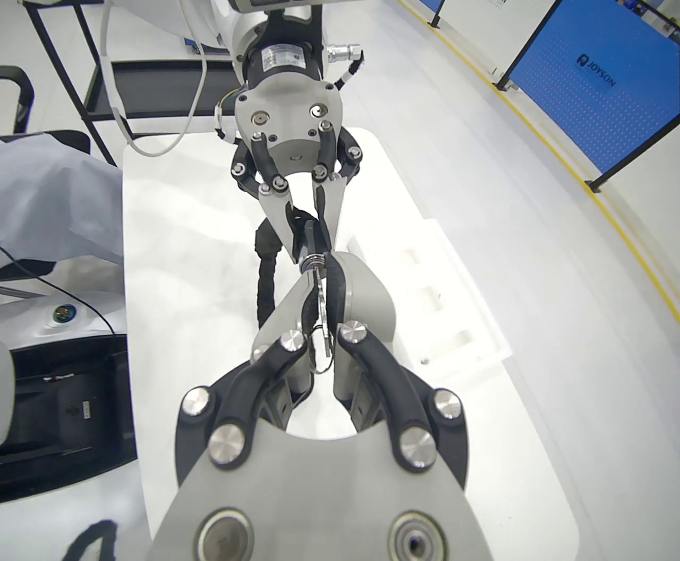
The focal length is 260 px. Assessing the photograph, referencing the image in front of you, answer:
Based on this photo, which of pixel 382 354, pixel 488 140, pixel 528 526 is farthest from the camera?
pixel 488 140

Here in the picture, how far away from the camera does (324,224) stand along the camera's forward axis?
0.165 metres

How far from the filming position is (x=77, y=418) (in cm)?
54.4

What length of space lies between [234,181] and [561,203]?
246.2 centimetres

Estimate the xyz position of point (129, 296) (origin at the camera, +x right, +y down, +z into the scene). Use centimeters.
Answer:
(-31.8, 4.2, 38.5)

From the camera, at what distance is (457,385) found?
0.440m

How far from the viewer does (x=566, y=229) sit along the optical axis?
1.752m

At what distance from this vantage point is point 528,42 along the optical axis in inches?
88.10

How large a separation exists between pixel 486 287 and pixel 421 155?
38.29 inches

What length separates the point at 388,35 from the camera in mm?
2546

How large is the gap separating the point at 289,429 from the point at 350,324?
0.353 metres

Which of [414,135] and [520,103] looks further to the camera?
[520,103]

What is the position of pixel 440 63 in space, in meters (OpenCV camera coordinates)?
(1.120, -2.166, 2.523)

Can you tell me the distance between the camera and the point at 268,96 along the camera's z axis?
6.95 inches

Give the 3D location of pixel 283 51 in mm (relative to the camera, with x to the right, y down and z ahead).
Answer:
(-36, -160, 178)

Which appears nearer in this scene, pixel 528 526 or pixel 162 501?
pixel 162 501

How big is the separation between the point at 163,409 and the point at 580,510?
5.407ft

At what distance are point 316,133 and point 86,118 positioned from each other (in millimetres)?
1040

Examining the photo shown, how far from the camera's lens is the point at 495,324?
465 mm

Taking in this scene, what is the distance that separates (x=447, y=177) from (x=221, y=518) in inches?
75.69

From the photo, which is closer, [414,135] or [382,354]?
[382,354]

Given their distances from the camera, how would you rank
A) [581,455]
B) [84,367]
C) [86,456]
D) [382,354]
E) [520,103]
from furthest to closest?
[520,103], [581,455], [84,367], [86,456], [382,354]

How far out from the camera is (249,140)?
0.556ft
